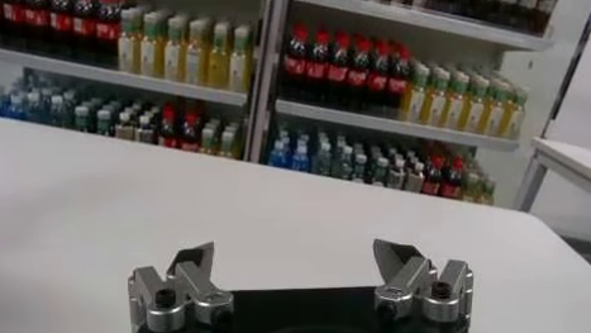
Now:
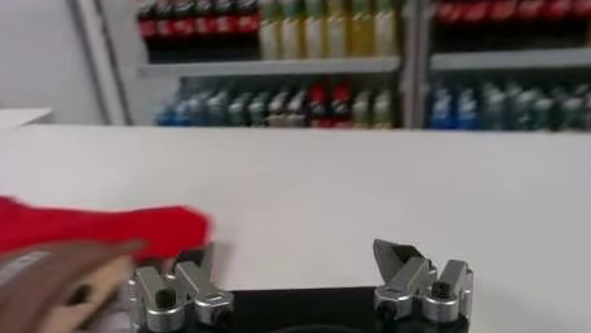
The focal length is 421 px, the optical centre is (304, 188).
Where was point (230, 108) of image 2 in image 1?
[77, 110]
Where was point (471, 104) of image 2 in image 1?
[305, 148]
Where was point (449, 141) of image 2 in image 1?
[242, 168]
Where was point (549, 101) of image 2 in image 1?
[366, 157]
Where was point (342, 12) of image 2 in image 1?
[202, 43]
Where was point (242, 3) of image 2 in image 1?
[103, 10]
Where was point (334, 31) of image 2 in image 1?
[192, 58]
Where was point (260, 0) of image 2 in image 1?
[122, 12]
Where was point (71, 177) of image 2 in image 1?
out of view
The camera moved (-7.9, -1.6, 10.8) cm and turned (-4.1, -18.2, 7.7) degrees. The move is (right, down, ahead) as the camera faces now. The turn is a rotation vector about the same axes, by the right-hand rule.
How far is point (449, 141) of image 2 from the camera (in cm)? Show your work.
Same point in image 1: (242, 168)
Lens distortion: small
Corrected for the turn = (242, 168) rotated by (4.1, 18.2, -7.7) degrees = (372, 137)
Parallax in x = 372 - 449 = -77 px
Pixels from centre = 372 - 304 = 68 px
Depth = (focal length * move right - pixels from centre * move ahead) / parallax = (421 * (-7.9) - 68 * 10.8) / (-77) = (-3325.9 - 734.4) / (-77) = -4060.3 / (-77) = 52.7 cm
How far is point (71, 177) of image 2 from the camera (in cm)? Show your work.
Same point in image 1: out of view, so can't triangulate
Depth by eye ≈ 50.9 cm
